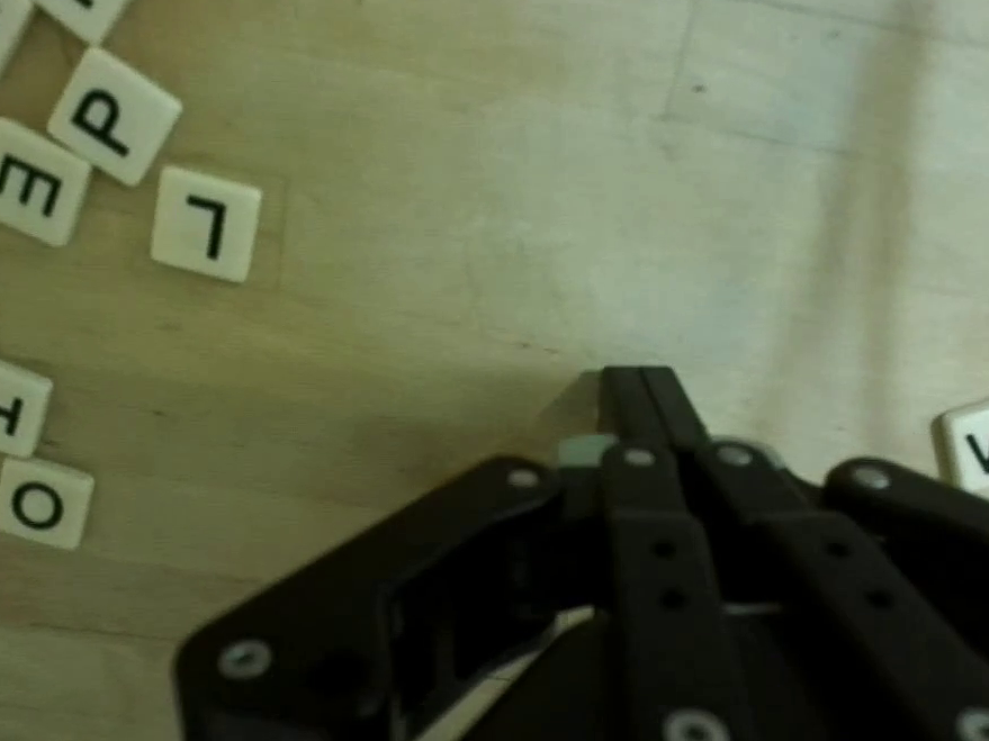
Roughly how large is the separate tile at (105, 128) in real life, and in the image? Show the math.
Physical size ≈ 1.9 cm
Edge pixels: (87, 158), (140, 74)
Size in pixels = √((140 - 87)² + (158 - 74)²) = 99 px
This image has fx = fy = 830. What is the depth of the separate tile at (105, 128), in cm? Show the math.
Depth = focal length × physical size / size in pixels = 830 × 1.9 / 99 = 15.9 cm
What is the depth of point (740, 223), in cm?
16.4
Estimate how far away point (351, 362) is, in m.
0.174
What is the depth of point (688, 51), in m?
0.153
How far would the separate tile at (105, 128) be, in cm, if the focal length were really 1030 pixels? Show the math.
Depth = focal length × physical size / size in pixels = 1030 × 1.9 / 99 = 19.8 cm
